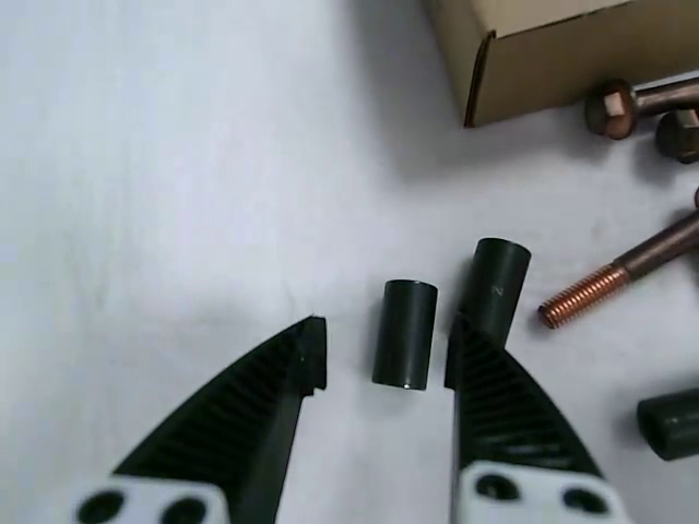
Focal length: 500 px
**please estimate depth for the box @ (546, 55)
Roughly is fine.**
approximately 0.15 metres

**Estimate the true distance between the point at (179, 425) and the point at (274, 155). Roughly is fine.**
approximately 0.12 metres

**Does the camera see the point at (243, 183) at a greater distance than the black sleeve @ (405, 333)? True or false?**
true

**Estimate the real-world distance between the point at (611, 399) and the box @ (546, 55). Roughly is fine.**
approximately 0.11 metres

